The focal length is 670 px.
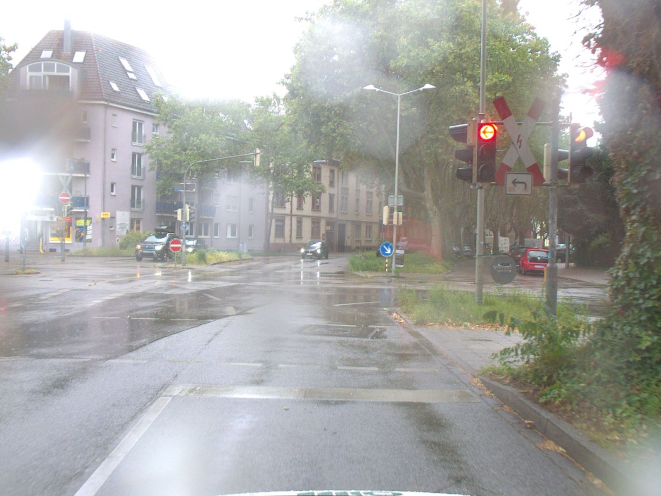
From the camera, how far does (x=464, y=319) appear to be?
40.4 feet

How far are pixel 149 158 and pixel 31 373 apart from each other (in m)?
51.9

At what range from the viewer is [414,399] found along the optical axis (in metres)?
6.43

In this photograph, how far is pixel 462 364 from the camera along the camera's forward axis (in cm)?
839

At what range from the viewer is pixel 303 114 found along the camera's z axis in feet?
122

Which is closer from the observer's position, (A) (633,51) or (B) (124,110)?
(A) (633,51)

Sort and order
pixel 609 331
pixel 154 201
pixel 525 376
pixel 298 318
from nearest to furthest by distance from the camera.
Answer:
1. pixel 609 331
2. pixel 525 376
3. pixel 298 318
4. pixel 154 201

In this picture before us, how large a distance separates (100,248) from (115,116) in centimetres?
1348

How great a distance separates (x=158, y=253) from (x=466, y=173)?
2452cm

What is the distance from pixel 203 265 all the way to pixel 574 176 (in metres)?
29.2

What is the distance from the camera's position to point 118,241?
51650 mm

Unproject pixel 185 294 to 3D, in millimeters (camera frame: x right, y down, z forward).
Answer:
(-7134, 2152, 32584)

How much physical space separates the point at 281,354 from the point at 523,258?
32.6 meters

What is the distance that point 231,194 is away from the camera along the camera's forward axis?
69.9 m

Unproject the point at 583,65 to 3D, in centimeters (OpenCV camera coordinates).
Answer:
(241, -166, 639)

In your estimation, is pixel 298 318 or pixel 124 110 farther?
pixel 124 110

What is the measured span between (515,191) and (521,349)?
3.74m

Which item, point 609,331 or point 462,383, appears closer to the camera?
point 609,331

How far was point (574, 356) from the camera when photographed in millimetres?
6335

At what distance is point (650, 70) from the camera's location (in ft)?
18.6

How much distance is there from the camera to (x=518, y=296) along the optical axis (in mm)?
14606

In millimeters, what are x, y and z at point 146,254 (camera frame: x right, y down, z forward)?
(-11016, 374, 39747)

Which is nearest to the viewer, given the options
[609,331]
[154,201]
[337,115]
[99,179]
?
[609,331]
